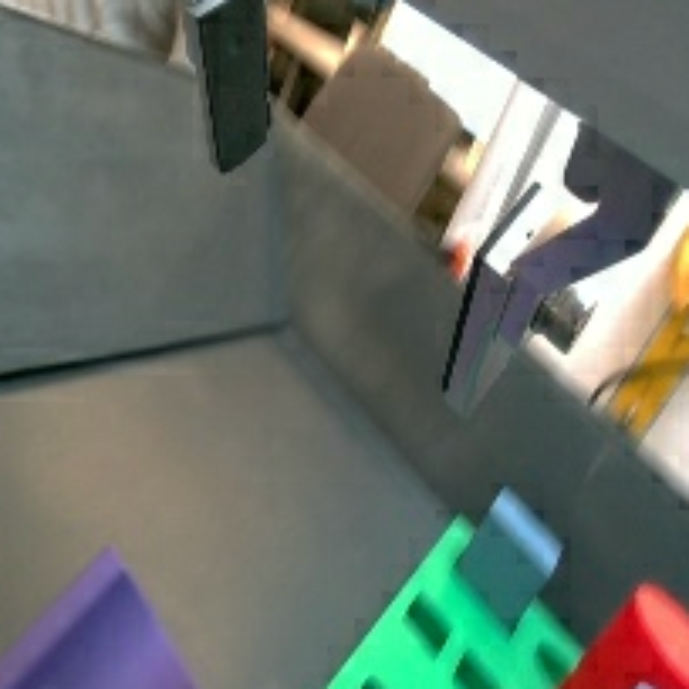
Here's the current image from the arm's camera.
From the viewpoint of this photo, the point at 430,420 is 0.548 metres away.
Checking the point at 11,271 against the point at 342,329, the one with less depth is the point at 11,271.
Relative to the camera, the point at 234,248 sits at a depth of 0.559 metres.
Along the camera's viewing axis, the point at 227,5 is 0.137 metres out.
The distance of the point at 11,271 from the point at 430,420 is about 0.388 metres.
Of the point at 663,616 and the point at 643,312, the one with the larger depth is the point at 643,312.
